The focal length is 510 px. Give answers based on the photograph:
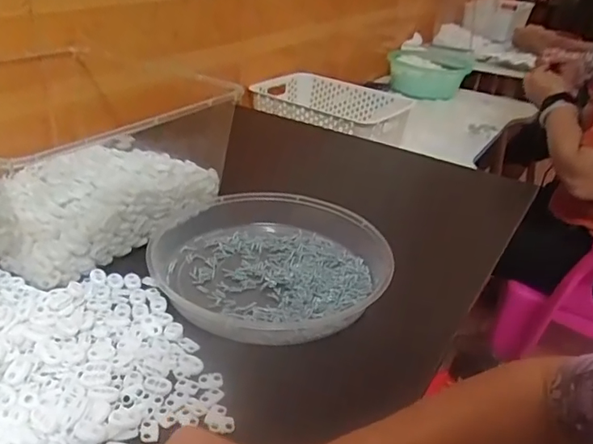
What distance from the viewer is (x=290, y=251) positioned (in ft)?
1.853

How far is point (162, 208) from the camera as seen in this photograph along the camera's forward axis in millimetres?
557

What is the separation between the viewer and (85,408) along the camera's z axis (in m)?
0.341

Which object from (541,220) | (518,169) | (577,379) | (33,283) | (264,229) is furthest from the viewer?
(518,169)

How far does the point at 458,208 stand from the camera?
910 millimetres

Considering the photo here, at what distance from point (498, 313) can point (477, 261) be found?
0.585 ft

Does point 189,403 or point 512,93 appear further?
point 512,93

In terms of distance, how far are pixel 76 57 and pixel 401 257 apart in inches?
25.46

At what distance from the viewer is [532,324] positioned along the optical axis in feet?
3.570

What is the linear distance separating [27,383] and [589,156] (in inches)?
41.25

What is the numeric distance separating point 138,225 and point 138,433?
24.6cm

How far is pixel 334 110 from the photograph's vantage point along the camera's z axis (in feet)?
4.176

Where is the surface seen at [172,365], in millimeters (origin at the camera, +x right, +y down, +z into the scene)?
(-99, 115, 398)

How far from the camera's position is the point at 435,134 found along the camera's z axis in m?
1.336

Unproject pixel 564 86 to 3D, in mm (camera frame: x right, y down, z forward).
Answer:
(628, -314, 1276)

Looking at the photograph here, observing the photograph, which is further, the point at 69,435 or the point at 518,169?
the point at 518,169

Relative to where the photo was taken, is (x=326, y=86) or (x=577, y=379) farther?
(x=326, y=86)

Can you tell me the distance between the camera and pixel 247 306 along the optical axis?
0.475 m

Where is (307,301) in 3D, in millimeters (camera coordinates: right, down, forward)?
(10, 77, 487)

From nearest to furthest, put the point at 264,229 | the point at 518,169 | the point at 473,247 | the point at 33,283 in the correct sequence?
1. the point at 33,283
2. the point at 264,229
3. the point at 473,247
4. the point at 518,169

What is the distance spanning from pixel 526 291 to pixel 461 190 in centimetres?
36.8

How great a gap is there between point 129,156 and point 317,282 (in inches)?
11.11

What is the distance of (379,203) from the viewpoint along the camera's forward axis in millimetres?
941
